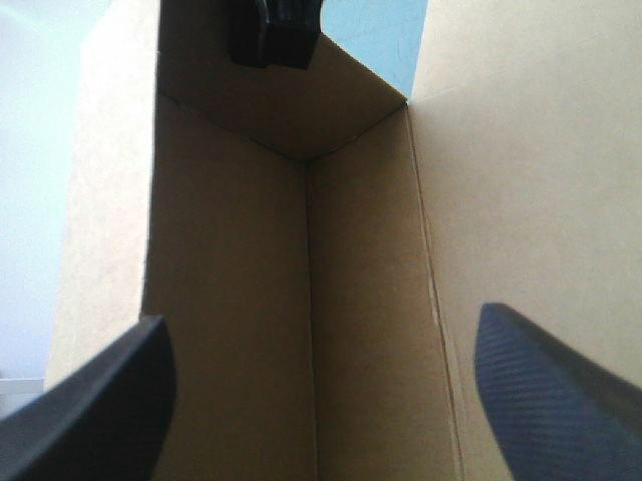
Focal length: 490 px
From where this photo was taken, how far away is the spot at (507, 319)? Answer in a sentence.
From the viewpoint of this photo, the spot at (507, 319) is 0.107 m away.
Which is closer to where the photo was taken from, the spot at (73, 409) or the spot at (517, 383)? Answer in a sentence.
In this photo, of the spot at (73, 409) and the spot at (517, 383), the one closer to the camera is the spot at (73, 409).
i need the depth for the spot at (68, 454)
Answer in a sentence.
The spot at (68, 454) has a depth from the camera of 0.074 m.
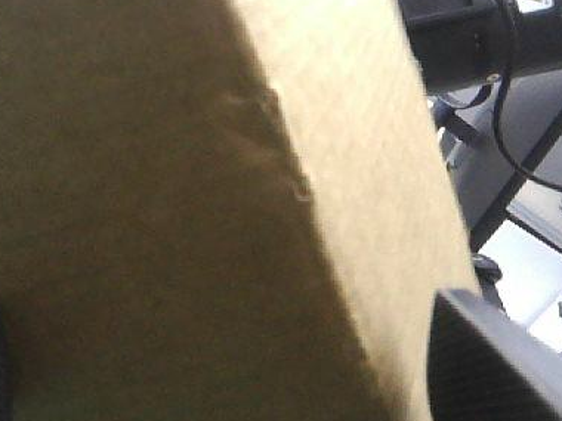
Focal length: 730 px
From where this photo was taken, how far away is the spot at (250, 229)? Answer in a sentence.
From the viewpoint of this photo, the spot at (250, 229) is 0.103 m away.
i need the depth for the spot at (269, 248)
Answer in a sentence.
The spot at (269, 248) has a depth from the camera of 0.104 m.
